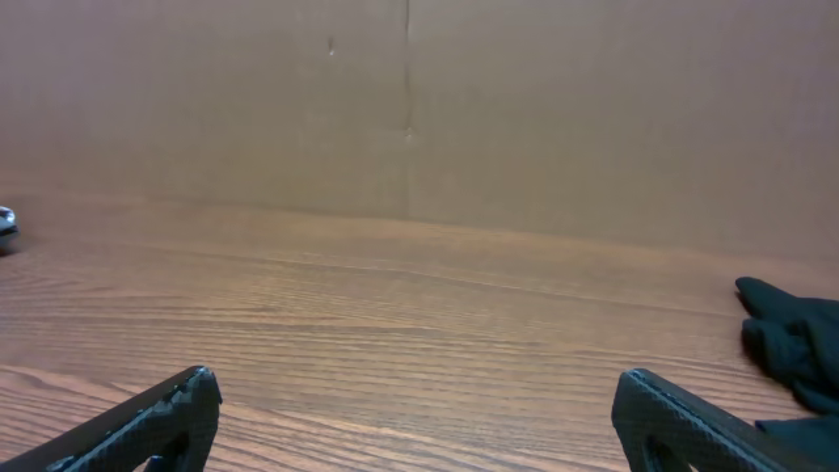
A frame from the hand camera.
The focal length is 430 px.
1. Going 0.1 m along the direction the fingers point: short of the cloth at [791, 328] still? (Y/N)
Y
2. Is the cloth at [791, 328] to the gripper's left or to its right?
Compared with the jaws, the cloth at [791, 328] is off to the right.
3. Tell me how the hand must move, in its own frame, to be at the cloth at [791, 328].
In the end effector's own frame, reaching the cloth at [791, 328] takes a move of 0.316 m to the right, 0.149 m down and 0.222 m forward.
